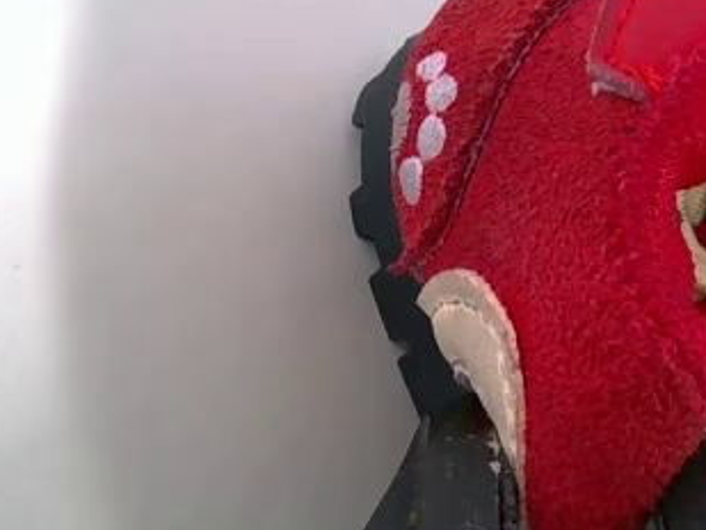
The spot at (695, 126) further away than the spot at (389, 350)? no
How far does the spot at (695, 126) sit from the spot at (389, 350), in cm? 5.4cm
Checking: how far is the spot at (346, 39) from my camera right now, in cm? 12.4cm
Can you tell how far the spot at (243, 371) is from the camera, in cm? 10.0cm
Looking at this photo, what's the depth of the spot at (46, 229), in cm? 9.2cm
